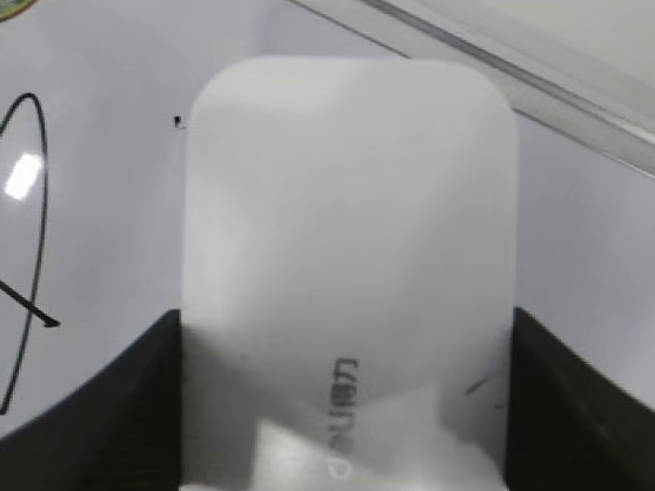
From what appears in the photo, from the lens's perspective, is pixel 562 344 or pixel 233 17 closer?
pixel 562 344

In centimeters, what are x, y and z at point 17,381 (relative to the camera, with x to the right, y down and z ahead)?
(-10.8, 4.7, 20.9)

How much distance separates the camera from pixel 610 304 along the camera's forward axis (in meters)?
0.20

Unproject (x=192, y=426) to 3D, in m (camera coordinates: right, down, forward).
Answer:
(-0.025, 0.034, 0.110)

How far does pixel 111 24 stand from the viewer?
19.5 cm

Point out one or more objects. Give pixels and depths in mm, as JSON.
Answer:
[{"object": "eraser", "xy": [345, 233], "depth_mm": 106}]

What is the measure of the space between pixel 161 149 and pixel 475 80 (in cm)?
12.4

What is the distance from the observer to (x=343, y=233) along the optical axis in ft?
0.35

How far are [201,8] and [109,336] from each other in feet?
0.38

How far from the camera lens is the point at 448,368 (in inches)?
4.18

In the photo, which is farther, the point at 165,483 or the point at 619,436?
the point at 165,483

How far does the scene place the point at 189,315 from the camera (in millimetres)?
109

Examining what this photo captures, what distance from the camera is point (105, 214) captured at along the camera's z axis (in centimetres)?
20.2

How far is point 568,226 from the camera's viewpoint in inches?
7.74

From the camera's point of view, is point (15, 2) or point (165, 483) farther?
point (15, 2)

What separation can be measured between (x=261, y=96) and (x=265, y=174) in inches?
0.58

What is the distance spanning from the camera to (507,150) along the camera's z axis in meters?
0.11

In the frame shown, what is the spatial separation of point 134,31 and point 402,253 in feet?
0.46
